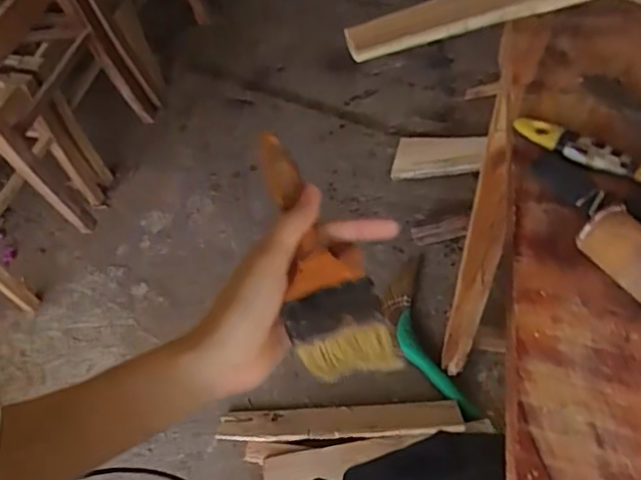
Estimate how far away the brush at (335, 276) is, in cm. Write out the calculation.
Opposite edges: (262, 132), (368, 371)
Actual span across the line of sight ≈ 16.5 cm
Apparent span = √((368 − 262)² + (371 − 132)²) = 261 px
Focal length ≈ 590 px
Depth = focal length × actual span / apparent span = 590 × 16.5 / 261 = 37.3 cm
